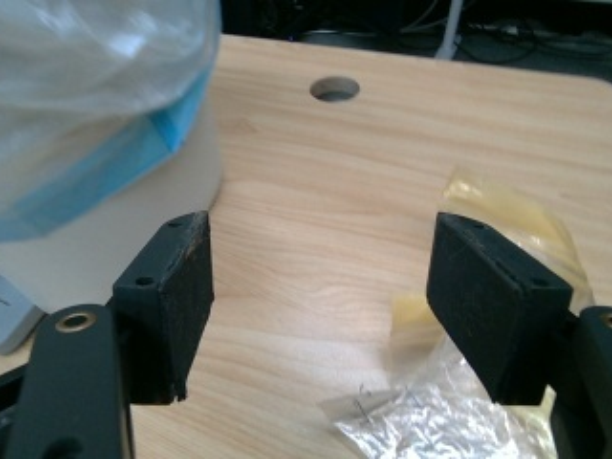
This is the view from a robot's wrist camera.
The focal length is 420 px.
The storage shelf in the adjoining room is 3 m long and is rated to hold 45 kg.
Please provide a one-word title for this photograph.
Gripper
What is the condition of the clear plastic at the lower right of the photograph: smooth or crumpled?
Crumpled
At what distance from the camera does the liner bag at column 25, row 106 appear? No need to be exact.
15cm
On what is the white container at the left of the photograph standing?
The white container is standing on a light wood-grained tabletop.
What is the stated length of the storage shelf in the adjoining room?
3 m
